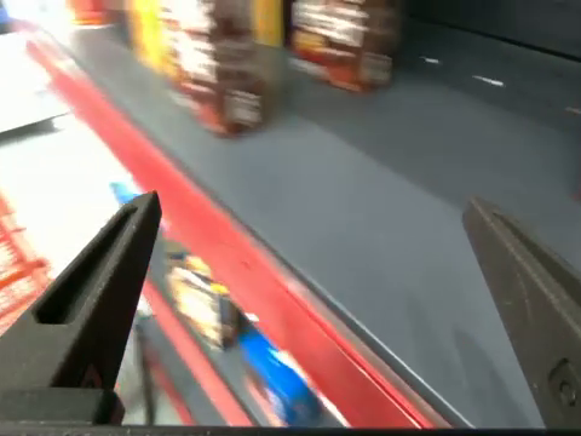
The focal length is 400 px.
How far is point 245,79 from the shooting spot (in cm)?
32.3

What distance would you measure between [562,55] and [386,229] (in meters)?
0.245

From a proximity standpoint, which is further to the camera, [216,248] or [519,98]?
[519,98]

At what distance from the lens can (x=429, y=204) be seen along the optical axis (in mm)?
287

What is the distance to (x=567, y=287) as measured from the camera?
0.286ft

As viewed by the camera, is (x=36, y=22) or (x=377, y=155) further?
(x=36, y=22)

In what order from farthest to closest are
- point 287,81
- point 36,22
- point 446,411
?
point 36,22
point 287,81
point 446,411

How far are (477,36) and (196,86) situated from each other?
0.282 m

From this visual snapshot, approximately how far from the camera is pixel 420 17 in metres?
0.428

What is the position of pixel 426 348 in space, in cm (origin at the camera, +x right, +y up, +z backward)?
(7.2, -6.9, -20.9)

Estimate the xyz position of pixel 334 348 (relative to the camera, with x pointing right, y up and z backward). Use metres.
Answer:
(0.025, -0.073, -0.223)

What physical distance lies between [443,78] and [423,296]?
0.303 metres

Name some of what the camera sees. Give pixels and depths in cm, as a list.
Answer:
- grey shelf (409, 158): 32.8 cm

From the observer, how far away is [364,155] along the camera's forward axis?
33.1cm

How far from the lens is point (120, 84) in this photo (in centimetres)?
42.3

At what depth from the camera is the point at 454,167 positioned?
0.318 metres

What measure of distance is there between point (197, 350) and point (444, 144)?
49.5cm

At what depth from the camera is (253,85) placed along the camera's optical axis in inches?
13.08
